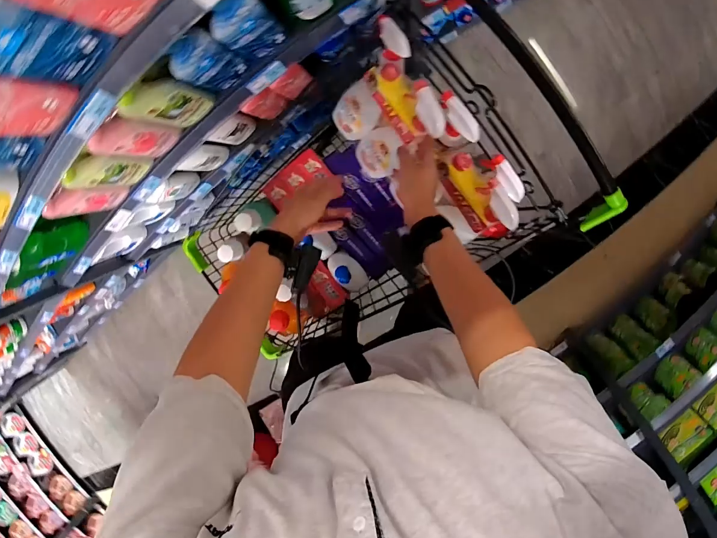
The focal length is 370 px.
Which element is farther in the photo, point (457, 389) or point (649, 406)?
point (649, 406)

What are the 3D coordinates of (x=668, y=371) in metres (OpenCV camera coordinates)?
(1.131, 0.392, 0.959)

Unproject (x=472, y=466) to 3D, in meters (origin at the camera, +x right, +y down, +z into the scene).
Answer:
(0.084, 0.145, 0.236)

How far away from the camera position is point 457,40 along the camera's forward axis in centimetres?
132.7

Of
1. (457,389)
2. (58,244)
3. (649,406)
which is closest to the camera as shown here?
(457,389)

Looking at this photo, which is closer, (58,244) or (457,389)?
(457,389)

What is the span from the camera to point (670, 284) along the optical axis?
3.972ft

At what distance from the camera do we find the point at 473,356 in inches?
16.90

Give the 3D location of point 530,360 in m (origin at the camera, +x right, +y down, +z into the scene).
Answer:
(0.186, 0.100, 0.361)

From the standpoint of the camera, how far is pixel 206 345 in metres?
0.370

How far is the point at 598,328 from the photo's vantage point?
4.724 feet

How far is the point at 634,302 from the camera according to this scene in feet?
4.651

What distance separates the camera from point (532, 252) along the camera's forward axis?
1.558 m

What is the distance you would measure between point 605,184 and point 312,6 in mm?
558

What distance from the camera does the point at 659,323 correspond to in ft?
3.819

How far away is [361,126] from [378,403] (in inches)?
21.42

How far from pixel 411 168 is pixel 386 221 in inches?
14.33

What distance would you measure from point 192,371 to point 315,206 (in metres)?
0.288

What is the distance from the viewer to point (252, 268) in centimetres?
44.5

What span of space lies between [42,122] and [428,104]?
21.73 inches

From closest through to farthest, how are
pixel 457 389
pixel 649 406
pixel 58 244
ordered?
pixel 457 389 < pixel 58 244 < pixel 649 406

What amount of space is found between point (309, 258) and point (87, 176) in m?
0.451
